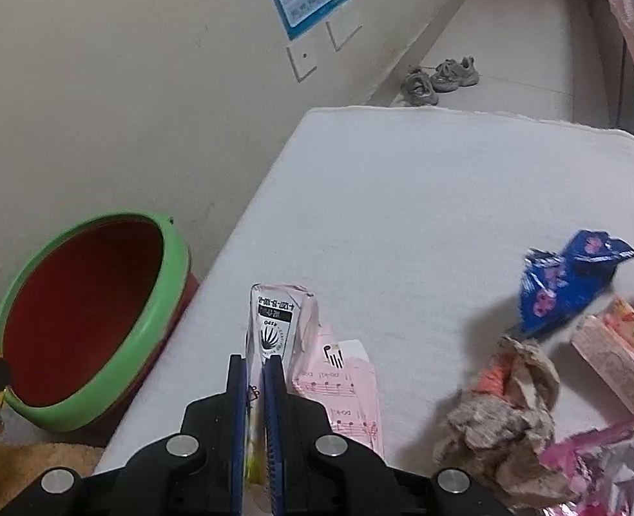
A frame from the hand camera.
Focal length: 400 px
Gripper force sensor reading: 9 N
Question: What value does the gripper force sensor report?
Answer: The gripper force sensor reports 9 N.

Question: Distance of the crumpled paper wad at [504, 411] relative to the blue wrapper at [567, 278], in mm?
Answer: 101mm

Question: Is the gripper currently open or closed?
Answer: Closed around a wrapper

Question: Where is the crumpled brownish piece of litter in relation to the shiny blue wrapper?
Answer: It is next to the blue wrapper on the white surface.

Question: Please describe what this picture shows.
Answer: A black gripper holds a pale wrapper over a white surface with other crumpled wrappers on it, while a round container with a green rim stands to the left and a pair of grey shoes rests on the floor in the background.

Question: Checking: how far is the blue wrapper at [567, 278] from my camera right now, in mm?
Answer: 203mm

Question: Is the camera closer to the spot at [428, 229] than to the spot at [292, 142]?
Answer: yes

